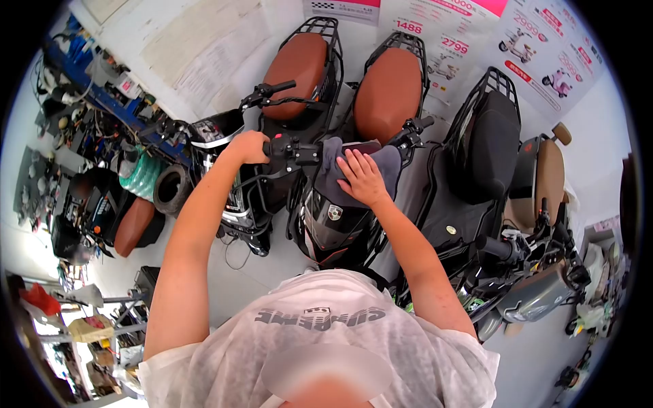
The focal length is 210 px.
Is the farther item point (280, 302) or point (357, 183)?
point (357, 183)

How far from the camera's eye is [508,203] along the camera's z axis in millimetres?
1086

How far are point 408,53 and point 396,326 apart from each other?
1.414 meters

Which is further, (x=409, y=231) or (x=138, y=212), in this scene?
(x=138, y=212)

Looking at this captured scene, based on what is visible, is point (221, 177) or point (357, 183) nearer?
point (221, 177)

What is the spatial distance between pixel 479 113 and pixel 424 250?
1.023 m

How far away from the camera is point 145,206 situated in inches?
55.48

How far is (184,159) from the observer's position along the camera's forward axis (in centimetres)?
124.4

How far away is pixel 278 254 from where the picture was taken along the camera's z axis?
158.8 cm

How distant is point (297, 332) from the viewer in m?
0.239

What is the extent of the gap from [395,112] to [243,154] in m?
0.809

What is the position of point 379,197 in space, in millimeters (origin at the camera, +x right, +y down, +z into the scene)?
(163, -25, 543)

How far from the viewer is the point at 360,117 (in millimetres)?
1004

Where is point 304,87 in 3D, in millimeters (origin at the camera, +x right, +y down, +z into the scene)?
(-79, -699, 1091)

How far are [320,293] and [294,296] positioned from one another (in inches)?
1.95

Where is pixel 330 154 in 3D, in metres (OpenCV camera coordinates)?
(0.032, -0.129, 0.507)

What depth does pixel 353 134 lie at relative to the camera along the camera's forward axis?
1.346 m

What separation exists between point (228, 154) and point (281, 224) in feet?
3.722

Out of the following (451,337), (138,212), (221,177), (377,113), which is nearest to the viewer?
(451,337)

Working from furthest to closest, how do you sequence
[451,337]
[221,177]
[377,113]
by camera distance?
[377,113]
[221,177]
[451,337]

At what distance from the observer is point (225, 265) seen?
162.1 centimetres

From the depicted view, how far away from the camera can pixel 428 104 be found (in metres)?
1.618

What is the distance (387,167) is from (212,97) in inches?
42.41
